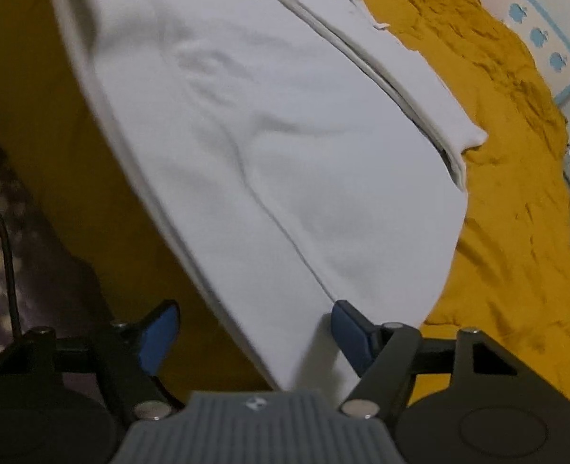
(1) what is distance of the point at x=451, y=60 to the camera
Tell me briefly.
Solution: Estimated at 71.7 cm.
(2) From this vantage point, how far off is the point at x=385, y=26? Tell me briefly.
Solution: About 56.0 cm from the camera.
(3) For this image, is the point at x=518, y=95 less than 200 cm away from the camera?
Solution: Yep
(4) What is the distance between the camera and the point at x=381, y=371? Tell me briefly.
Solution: I'd estimate 7.4 cm.
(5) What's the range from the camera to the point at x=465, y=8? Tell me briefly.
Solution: About 113.5 cm from the camera.
